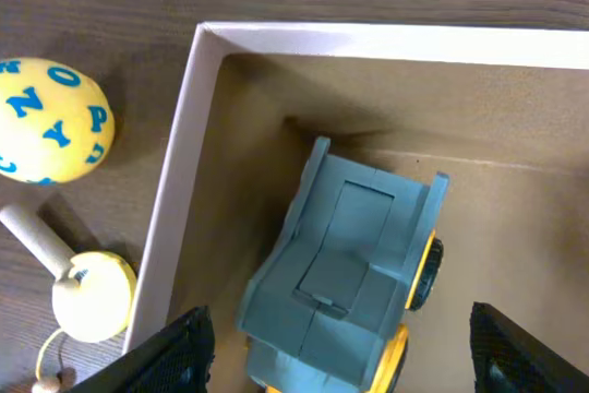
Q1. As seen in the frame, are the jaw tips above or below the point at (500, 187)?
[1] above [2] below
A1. 2

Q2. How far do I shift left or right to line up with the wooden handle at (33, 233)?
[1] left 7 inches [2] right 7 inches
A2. 1

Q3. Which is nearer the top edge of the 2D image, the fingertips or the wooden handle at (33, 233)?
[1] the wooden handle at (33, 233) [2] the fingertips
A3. 1

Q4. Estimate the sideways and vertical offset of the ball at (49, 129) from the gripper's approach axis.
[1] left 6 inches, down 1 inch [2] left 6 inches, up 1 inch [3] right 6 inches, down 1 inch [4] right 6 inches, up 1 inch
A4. 2

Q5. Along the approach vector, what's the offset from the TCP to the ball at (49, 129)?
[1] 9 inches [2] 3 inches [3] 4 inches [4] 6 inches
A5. 3

